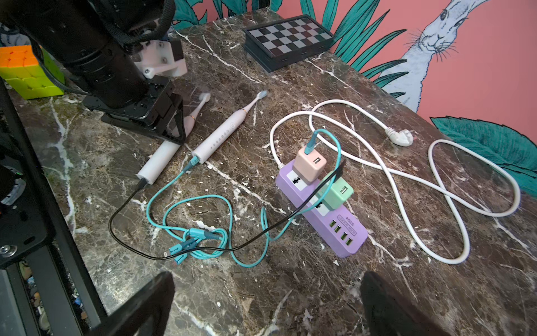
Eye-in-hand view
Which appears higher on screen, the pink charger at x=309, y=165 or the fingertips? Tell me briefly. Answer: In the photo, the pink charger at x=309, y=165 appears higher than the fingertips.
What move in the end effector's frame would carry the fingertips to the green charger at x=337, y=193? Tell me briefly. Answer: Shift 9.4cm right, 4.9cm down and 15.3cm forward.
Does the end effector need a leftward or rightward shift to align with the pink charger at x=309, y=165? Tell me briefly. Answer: Right, no doubt.
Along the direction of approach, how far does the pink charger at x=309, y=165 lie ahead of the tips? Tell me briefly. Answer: Approximately 18.2cm.
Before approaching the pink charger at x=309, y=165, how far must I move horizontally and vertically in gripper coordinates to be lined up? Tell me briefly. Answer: Go 6.0cm right and 2.2cm down.
